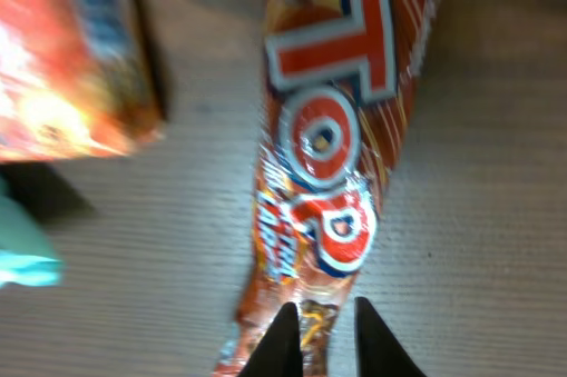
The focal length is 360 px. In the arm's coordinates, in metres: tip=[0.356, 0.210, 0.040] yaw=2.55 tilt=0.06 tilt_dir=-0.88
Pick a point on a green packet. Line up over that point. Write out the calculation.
Green packet: at (10, 255)
Where the gripper would land: (320, 289)
Gap right in the image ≈ -0.106 m
Gap up in the image ≈ 0.004 m
Image right, in the arm's axes = (cos(yaw), sin(yaw)) = (cos(2.55), sin(2.55)) = (-0.830, 0.558)
Image up, in the arm's axes = (-sin(yaw), cos(yaw)) = (-0.558, -0.830)
Move = gap right × image right + gap up × image up = -0.106 × (-0.830, 0.558) + 0.004 × (-0.558, -0.830) = (0.086, -0.062) m
New position = tip + move = (0.356, 0.210) + (0.086, -0.062) = (0.442, 0.148) m
Length of the move = √(0.086² + (-0.062)²) = 0.106 m
Lined up before moving (within 0.02 m)? 0.106 ≥ 0.02, so no
